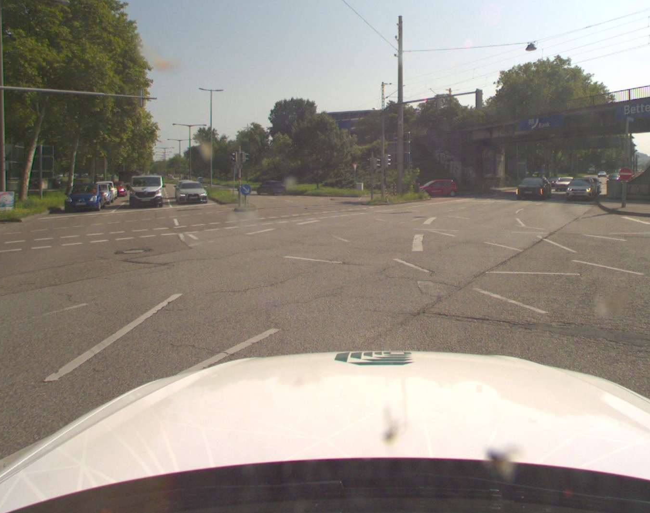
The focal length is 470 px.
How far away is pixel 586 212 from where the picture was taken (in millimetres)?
20921

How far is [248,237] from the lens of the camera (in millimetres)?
14153

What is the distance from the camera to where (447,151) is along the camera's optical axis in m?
49.2

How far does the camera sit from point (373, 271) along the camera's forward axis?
8308 mm

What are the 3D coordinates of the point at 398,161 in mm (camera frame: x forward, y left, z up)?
(32310, -5286, 6680)

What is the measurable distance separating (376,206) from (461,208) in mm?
5337

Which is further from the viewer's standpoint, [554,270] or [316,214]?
[316,214]

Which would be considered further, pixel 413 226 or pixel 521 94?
pixel 521 94

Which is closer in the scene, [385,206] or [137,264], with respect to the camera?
[137,264]

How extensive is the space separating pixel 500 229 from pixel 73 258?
1187 cm

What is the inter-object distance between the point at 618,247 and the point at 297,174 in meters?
59.6

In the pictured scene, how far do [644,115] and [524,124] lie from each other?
1094 cm

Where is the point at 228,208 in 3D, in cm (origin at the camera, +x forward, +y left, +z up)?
(2725, 537, 279)

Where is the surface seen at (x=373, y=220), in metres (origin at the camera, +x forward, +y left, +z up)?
(18.11, -1.96, 1.40)

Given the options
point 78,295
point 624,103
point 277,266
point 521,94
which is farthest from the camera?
point 521,94

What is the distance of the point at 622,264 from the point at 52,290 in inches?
379

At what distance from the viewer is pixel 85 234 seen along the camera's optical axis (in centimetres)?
1638

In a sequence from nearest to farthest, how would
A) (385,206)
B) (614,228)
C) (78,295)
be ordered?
(78,295) < (614,228) < (385,206)

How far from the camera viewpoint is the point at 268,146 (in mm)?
76816

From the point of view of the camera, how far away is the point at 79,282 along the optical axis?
852 cm

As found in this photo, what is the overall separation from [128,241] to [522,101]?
65898 mm

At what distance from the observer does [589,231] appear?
44.3 ft

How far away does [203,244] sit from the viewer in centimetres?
1282
